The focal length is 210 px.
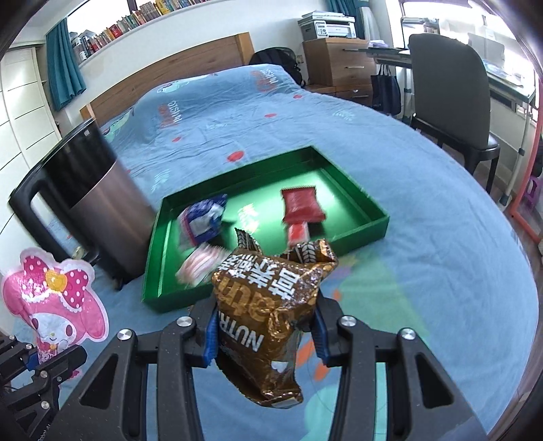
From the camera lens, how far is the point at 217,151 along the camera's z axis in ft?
1.683

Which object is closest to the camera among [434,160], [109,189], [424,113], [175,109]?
[109,189]

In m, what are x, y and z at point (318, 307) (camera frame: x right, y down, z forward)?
(0.024, 0.037, 0.088)

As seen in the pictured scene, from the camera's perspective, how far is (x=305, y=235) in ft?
0.774

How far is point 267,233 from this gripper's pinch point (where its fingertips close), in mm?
148

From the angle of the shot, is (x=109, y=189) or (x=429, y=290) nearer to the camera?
(x=429, y=290)

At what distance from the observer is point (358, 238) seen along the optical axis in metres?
0.210

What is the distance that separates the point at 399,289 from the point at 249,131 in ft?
1.814

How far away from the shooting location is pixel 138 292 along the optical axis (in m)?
0.248

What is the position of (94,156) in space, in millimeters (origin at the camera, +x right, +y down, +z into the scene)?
(-212, -88, 184)

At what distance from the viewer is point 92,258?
0.206m

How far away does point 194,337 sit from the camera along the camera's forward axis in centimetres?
7.2

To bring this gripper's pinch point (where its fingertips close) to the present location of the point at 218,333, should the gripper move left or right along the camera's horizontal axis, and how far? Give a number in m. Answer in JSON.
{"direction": "left", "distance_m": 0.022}

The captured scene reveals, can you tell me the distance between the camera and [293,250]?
103 mm

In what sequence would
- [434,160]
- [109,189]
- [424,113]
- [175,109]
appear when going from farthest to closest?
[175,109] → [424,113] → [434,160] → [109,189]

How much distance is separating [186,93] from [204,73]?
61.6 cm

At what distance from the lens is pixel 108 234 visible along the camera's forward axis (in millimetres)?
226

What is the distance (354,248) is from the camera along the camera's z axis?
8.54 inches

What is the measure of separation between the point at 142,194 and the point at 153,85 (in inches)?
61.39

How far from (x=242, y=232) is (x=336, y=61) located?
5.578 ft

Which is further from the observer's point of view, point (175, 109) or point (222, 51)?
point (222, 51)

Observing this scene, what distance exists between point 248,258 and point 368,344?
63 millimetres

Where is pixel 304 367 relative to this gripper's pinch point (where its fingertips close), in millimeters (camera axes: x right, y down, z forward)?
(32, 83, 17)

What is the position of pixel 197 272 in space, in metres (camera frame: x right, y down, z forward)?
(-0.077, 0.052, 0.226)

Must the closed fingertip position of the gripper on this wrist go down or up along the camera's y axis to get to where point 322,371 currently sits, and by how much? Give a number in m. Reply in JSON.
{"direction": "down", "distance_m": 0.085}

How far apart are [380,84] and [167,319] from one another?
171.9 centimetres

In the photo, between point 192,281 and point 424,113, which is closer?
point 192,281
